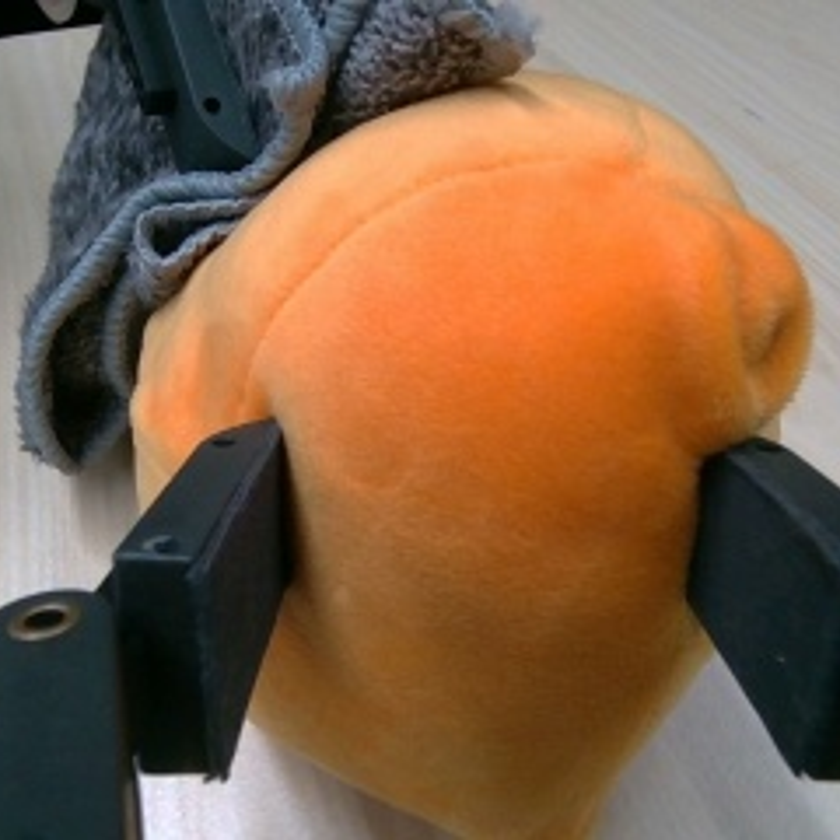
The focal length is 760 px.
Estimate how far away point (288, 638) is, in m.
0.10
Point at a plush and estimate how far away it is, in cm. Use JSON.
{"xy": [491, 435], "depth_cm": 8.1}
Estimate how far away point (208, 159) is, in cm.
13.2
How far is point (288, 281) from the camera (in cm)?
9.1
